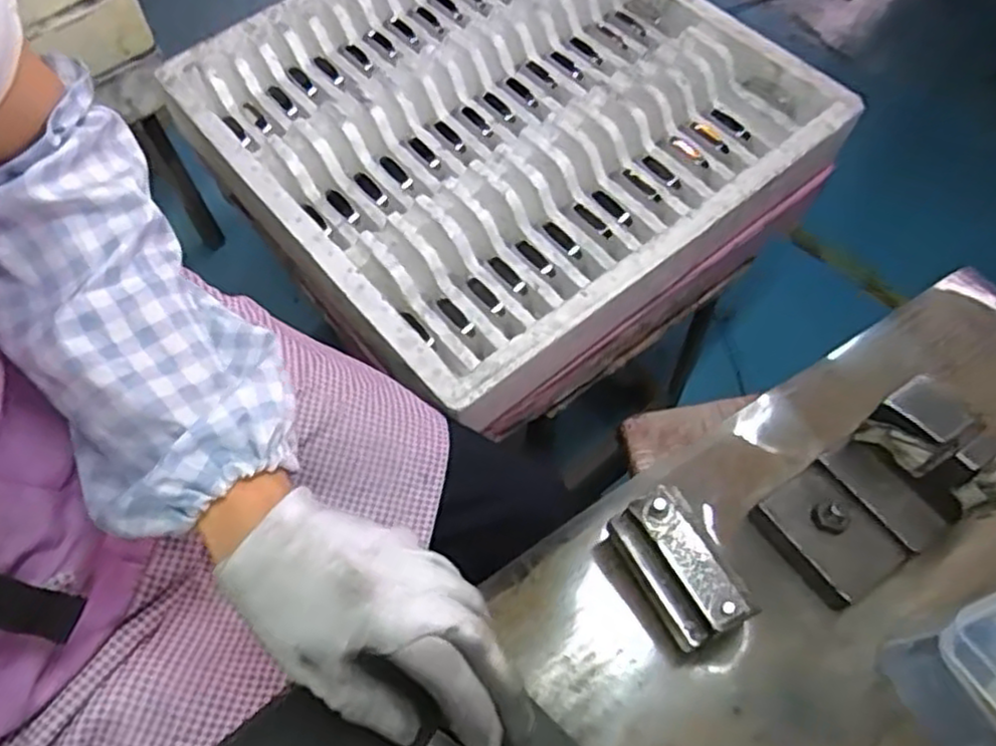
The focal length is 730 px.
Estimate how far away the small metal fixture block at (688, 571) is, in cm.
36.1
